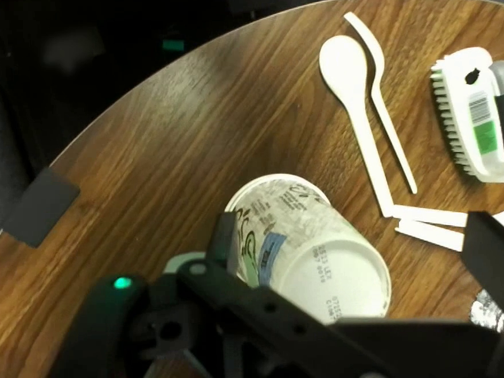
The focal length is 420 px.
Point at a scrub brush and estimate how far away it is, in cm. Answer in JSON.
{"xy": [478, 87], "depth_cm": 30.4}
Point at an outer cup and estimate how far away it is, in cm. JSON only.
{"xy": [305, 255], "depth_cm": 19.3}
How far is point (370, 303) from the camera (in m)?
0.20
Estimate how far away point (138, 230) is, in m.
0.31
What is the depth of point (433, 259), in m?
0.36
